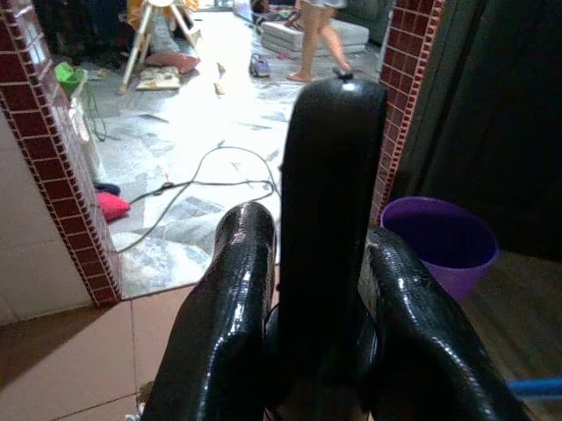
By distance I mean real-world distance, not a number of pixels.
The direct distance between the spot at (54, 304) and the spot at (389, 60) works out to 1.201 metres.
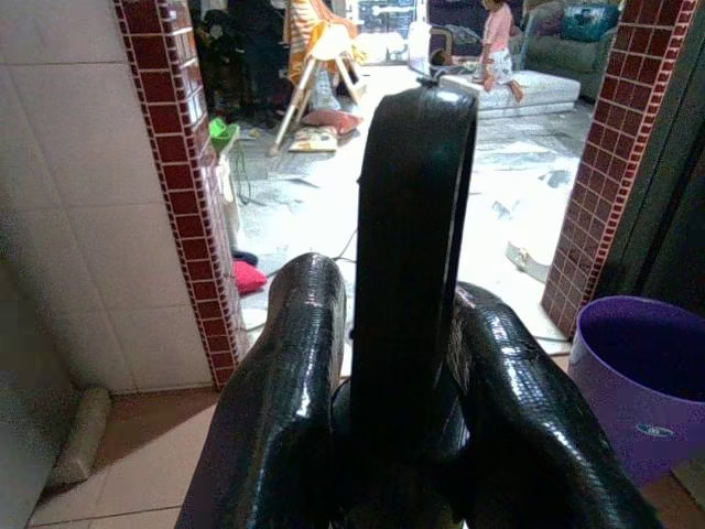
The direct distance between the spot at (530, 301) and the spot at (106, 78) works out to 1.226 metres.
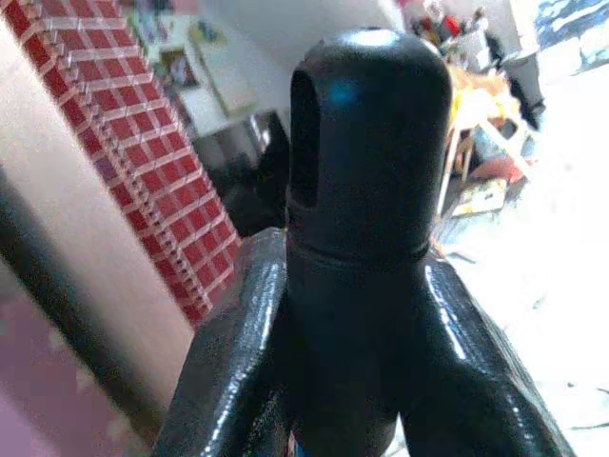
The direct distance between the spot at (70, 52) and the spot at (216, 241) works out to 0.399 metres.
